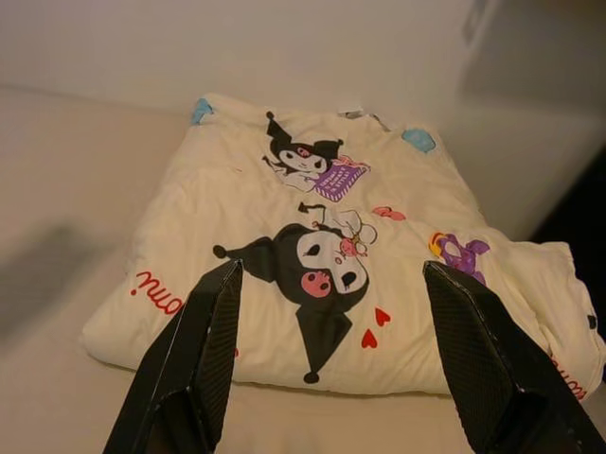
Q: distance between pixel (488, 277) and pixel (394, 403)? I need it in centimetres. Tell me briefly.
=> About 22.7 cm, straight-line.
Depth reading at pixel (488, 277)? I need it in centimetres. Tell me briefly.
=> About 56.9 cm.
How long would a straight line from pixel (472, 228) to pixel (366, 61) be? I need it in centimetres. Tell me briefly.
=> Roughly 44.6 cm.
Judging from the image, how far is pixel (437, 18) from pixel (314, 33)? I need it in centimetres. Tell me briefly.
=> Roughly 26.9 cm in a straight line.
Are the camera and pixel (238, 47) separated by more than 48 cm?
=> Yes
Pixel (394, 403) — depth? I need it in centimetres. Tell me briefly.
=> Pixel (394, 403) sits about 52.2 cm away.
